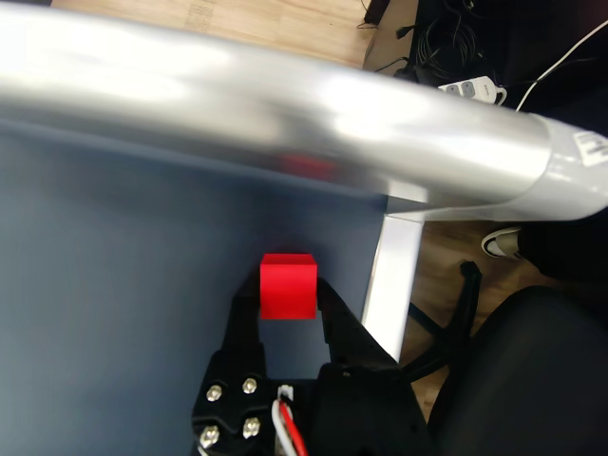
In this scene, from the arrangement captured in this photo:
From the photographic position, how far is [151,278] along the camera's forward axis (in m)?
0.124

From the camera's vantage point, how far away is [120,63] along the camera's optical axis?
0.039 m

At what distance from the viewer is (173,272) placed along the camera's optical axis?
0.125 meters

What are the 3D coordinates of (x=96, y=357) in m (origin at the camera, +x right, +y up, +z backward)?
(-0.105, -0.068, -0.122)

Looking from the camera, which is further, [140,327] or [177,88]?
[140,327]

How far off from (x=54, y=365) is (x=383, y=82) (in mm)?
189

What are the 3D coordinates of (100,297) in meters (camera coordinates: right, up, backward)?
(-0.102, -0.036, -0.121)

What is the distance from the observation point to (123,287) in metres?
0.122

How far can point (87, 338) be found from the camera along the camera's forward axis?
121mm

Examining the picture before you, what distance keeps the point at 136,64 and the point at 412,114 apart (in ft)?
0.158

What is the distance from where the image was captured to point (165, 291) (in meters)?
0.125

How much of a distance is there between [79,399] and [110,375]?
0.070 ft

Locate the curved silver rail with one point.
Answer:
(284,104)

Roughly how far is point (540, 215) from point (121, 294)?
16.7 centimetres

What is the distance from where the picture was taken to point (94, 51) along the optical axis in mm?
38

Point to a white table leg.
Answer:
(394, 266)

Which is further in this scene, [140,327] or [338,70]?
[140,327]

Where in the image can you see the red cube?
(286, 284)

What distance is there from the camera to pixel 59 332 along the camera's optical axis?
0.392 feet
